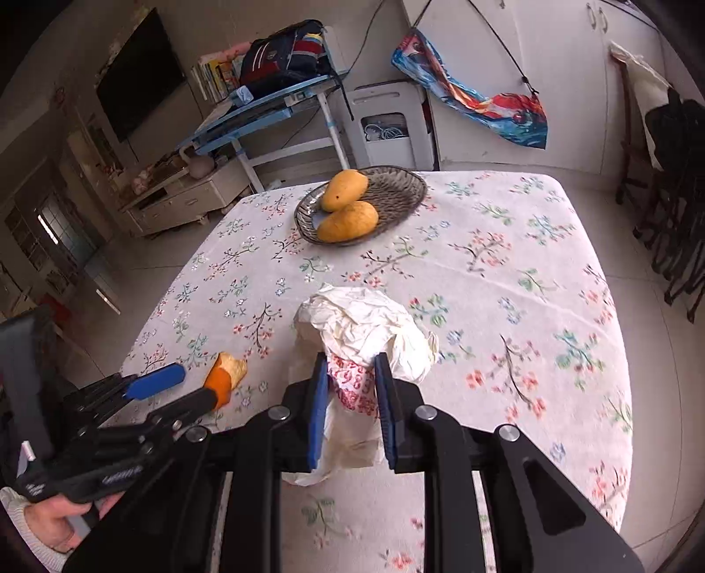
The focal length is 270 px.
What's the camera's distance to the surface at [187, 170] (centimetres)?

127.7

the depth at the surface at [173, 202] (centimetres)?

149.2

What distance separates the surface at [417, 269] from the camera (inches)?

8.4

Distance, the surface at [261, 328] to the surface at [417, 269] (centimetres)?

13.8

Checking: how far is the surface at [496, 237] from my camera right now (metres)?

0.209

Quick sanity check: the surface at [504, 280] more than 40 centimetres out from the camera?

No

